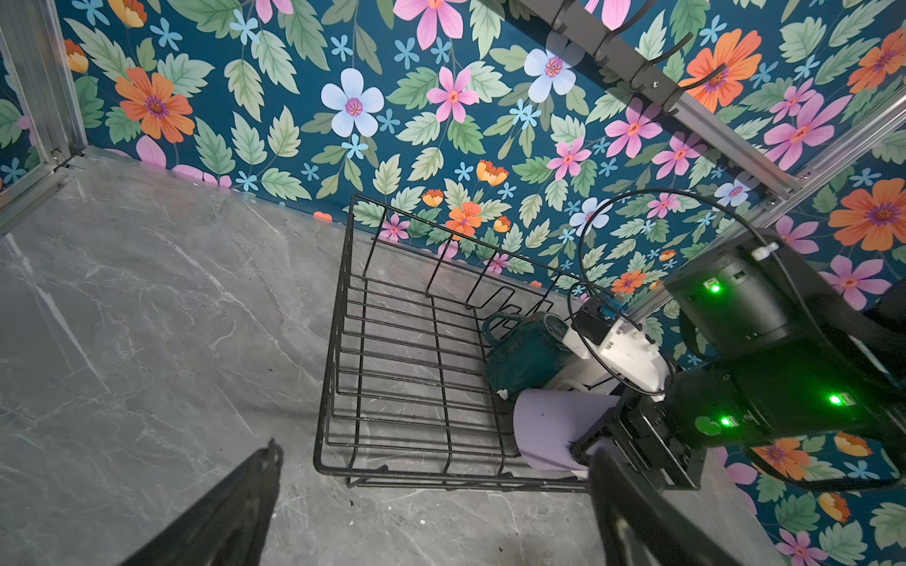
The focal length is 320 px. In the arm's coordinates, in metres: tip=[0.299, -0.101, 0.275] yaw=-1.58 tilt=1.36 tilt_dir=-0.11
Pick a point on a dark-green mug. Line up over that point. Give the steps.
Dark-green mug: pixel (520, 357)
Going straight down, the gripper lands: below the picture
Gap right in the picture ≈ 0.202 m
Gap up in the picture ≈ 0.217 m
Picture right, in the arm's axes = (cos(yaw), sin(yaw)) = (cos(-1.58), sin(-1.58)) = (-0.009, -1.000)
Picture up, in the arm's axes = (-sin(yaw), cos(yaw)) = (1.000, -0.009)
Move = gap right × picture right + gap up × picture up = 0.202 × (-0.009, -1.000) + 0.217 × (1.000, -0.009) = (0.215, -0.204) m
Target = tip + move = (0.299, -0.101) + (0.215, -0.204) = (0.514, -0.305) m
Distance to move = √(0.215² + (-0.204)²) = 0.296 m
Lined up to begin with (within 0.02 m)? 0.296 ≥ 0.02, so no
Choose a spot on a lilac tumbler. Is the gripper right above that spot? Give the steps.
Lilac tumbler: pixel (554, 421)
Going straight down, the gripper lands: below the picture
Gap right in the picture ≈ 0.215 m
Gap up in the picture ≈ 0.132 m
Picture right, in the arm's axes = (cos(yaw), sin(yaw)) = (cos(-1.58), sin(-1.58)) = (-0.009, -1.000)
Picture up, in the arm's axes = (-sin(yaw), cos(yaw)) = (1.000, -0.009)
Move = gap right × picture right + gap up × picture up = 0.215 × (-0.009, -1.000) + 0.132 × (1.000, -0.009) = (0.130, -0.216) m
Target = tip + move = (0.299, -0.101) + (0.130, -0.216) = (0.429, -0.317) m
Distance to move = √(0.130² + (-0.216)²) = 0.252 m
Lined up (within 0.02 m)? 0.252 ≥ 0.02, so no
